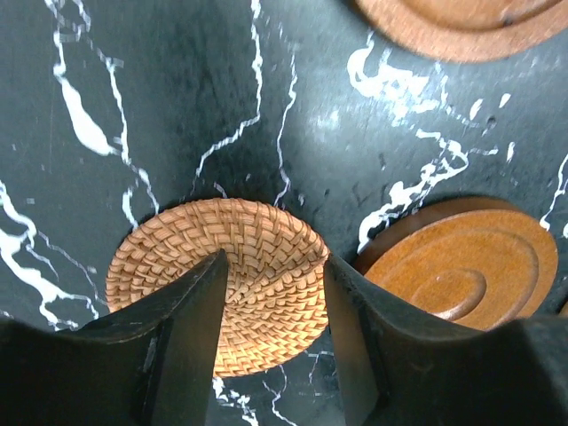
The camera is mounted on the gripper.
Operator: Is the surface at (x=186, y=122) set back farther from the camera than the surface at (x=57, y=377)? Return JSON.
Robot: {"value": true}
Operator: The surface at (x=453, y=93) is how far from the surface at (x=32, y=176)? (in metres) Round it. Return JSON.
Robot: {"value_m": 0.16}
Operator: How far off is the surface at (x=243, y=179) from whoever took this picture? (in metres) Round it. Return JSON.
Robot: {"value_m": 0.14}
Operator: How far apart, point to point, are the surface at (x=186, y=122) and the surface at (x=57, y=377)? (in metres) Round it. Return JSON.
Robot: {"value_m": 0.10}
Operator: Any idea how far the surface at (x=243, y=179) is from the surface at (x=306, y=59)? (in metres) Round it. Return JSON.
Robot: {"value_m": 0.05}
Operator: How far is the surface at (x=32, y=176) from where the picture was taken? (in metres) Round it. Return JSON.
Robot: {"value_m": 0.13}
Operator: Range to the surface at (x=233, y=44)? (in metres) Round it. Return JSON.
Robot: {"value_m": 0.11}
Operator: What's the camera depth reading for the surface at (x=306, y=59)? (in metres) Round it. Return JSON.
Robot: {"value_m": 0.12}
